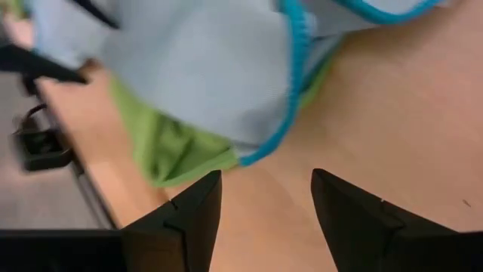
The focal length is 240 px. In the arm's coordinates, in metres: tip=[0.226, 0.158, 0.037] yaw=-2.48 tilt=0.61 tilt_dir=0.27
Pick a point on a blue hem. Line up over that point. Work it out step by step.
Blue hem: pixel (296, 80)
Where the gripper would land: (304, 158)
Gap right in the picture ≈ 0.005 m (measured in the arm's xy plane; from this camera angle, the point appears left of the landing spot)
Gap up in the picture ≈ 0.044 m
Picture right, in the arm's axes = (cos(yaw), sin(yaw)) = (cos(-2.48), sin(-2.48)) = (-0.789, -0.614)
Picture up, in the arm's axes = (-sin(yaw), cos(yaw)) = (0.614, -0.789)
Move = gap right * picture right + gap up * picture up = 0.005 * (-0.789, -0.614) + 0.044 * (0.614, -0.789) = (0.023, -0.038) m
Goal = tip + move = (0.226, 0.158) + (0.023, -0.038) = (0.249, 0.120) m
Length of the move = sqrt(0.023^2 + (-0.038)^2) = 0.044 m
Already lined up (within 0.02 m)? 0.044 >= 0.02, so no
